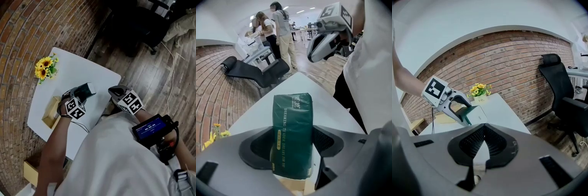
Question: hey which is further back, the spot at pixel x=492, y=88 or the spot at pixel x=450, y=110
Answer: The spot at pixel x=492, y=88.

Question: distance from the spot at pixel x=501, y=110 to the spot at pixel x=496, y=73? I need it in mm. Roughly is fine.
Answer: 450 millimeters.

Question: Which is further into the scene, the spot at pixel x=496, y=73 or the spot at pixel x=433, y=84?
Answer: The spot at pixel x=496, y=73.

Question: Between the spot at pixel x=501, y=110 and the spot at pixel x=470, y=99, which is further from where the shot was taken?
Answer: The spot at pixel x=470, y=99.

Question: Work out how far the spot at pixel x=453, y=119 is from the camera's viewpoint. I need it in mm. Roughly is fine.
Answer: 335 millimeters.

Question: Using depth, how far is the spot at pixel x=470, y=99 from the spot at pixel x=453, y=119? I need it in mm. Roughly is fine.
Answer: 369 millimeters.

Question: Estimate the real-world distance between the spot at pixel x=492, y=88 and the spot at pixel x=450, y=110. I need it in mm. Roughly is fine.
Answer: 531 millimeters.

